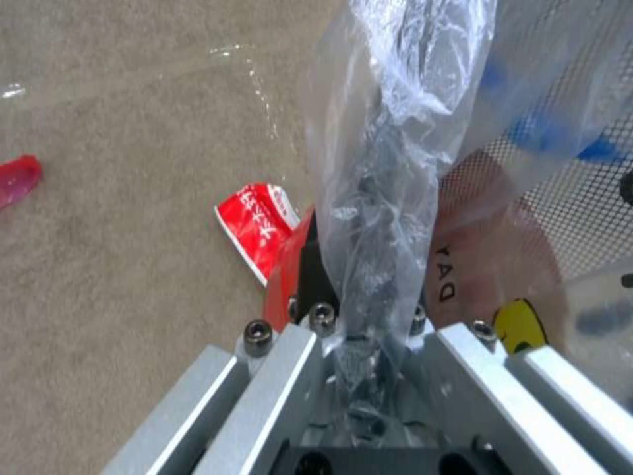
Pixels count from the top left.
Out of the spot at pixel [80, 435] and the spot at pixel [168, 410], which one is the farther away? Tell me briefly. -> the spot at pixel [80, 435]
How far off is the spot at pixel [235, 225] from whoever took this picture? No need to be exact. Answer in a sentence. -> The depth is 50 cm.
What is the depth value of the spot at pixel [575, 316]? No need to be exact. Tell me briefly. -> Around 19 cm.
